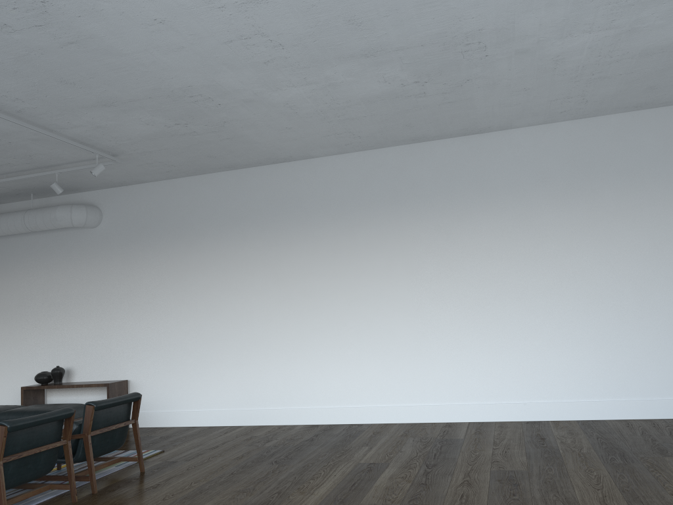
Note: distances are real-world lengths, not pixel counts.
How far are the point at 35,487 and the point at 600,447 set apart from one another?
4543 mm

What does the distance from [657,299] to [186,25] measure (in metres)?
5.22

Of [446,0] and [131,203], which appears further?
[131,203]

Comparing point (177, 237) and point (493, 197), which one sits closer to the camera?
point (493, 197)

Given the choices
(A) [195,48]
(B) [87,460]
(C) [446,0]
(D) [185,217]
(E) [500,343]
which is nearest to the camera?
(C) [446,0]

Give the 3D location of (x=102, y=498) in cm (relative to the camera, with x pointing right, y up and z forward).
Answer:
(-175, -185, 437)

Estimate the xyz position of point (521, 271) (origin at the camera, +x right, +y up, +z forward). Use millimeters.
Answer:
(2041, -207, 6431)

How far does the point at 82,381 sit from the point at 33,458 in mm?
3993

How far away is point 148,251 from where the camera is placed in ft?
25.5

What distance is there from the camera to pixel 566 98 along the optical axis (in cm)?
575

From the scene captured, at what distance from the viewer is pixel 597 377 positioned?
6119 mm

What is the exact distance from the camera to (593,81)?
5339 mm

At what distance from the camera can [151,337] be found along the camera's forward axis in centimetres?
765

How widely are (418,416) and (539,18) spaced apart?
4.31 meters

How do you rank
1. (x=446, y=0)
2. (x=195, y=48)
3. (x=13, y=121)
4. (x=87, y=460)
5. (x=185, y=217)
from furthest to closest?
(x=185, y=217)
(x=13, y=121)
(x=87, y=460)
(x=195, y=48)
(x=446, y=0)

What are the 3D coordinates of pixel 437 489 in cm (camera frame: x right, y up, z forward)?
(70, -164, 404)

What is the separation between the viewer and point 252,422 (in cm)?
713

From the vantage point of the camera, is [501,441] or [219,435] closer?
[501,441]

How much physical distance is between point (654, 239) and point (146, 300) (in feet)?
20.1

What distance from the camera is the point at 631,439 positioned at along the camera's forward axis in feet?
16.8

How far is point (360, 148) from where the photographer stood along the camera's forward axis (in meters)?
6.98

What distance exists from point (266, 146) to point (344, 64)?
7.27 feet

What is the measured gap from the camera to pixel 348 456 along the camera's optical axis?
17.1ft
